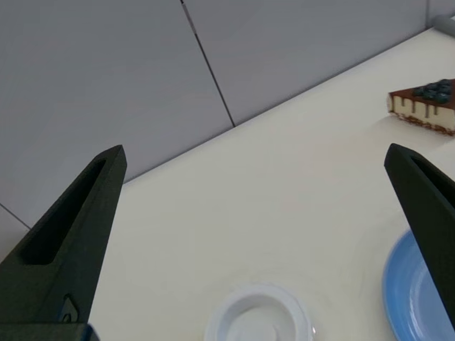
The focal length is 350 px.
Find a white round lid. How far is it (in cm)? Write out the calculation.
Pixel: (258, 322)
Opposite edges: (211, 317), (308, 317)
Size in pixels = 308 - 211 = 97 px
Actual size ≈ 9.6 cm
Distance from the camera = focal length * actual size / size in pixels = 350 * 9.6 / 97 = 34.6 cm
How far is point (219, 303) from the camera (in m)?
0.393
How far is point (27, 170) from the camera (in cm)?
53.6
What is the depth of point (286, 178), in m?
0.493
